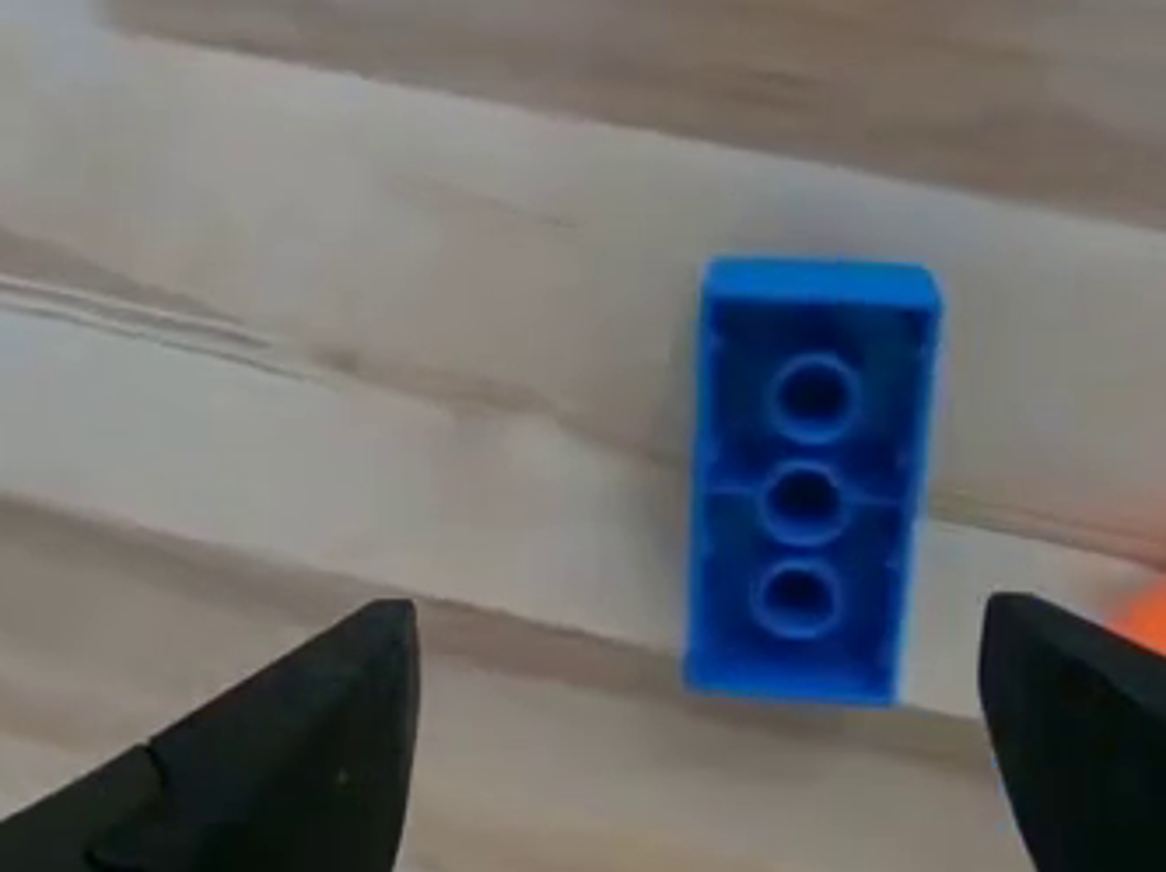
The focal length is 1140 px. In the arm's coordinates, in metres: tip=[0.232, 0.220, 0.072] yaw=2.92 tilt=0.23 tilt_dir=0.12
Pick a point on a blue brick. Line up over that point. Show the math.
Blue brick: pixel (807, 527)
Going straight down, the gripper lands at: (766, 411)
Error right in the picture ≈ 0.008 m
Error up in the picture ≈ -0.017 m
Picture right, in the arm's axes = (cos(yaw), sin(yaw)) = (cos(2.92), sin(2.92)) = (-0.976, 0.220)
Picture up, in the arm's axes = (-sin(yaw), cos(yaw)) = (-0.220, -0.976)
Move = error right × picture right + error up × picture up = 0.008 × (-0.976, 0.220) + (-0.017) × (-0.220, -0.976) = (-0.004, 0.018) m
Goal = tip + move = (0.232, 0.220) + (-0.004, 0.018) = (0.228, 0.238) m
Distance to move = √((-0.004)² + 0.018²) = 0.018 m
Lined up before the move (within 0.02 m)? 0.018 < 0.02, so yes
